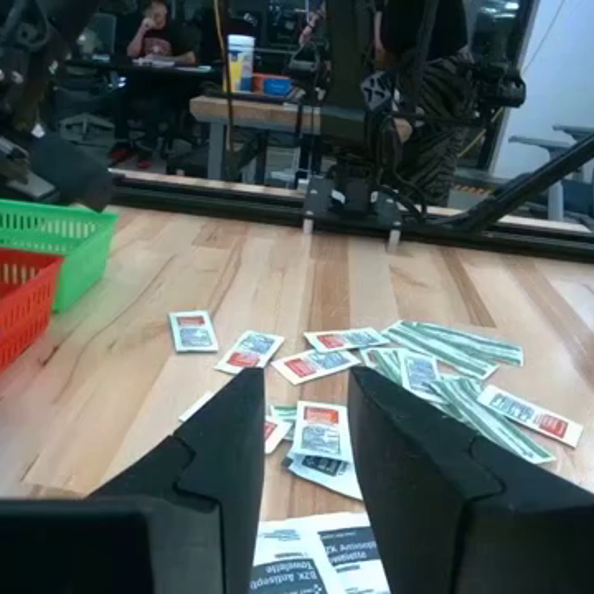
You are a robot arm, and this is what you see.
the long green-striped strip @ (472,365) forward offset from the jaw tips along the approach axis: 27.2 cm.
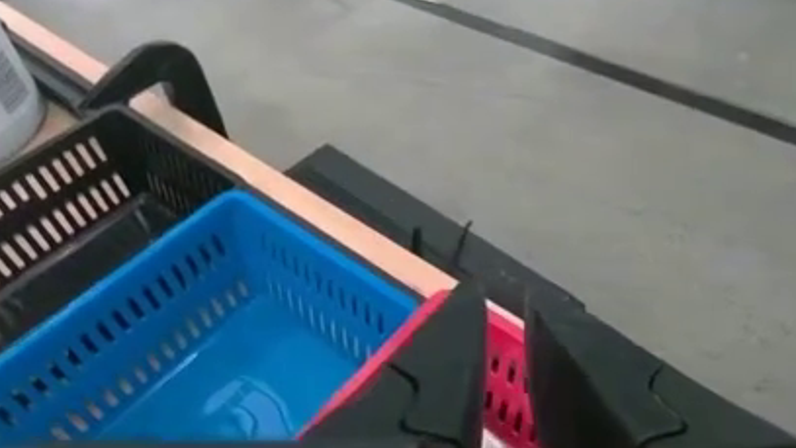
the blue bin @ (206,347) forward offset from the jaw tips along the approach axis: 14.8 cm.
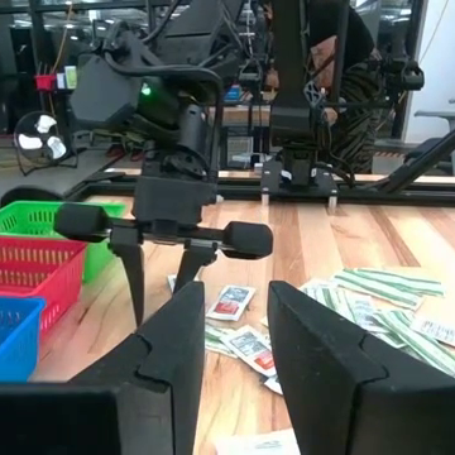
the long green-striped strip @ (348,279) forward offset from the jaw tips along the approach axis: 29.7 cm.
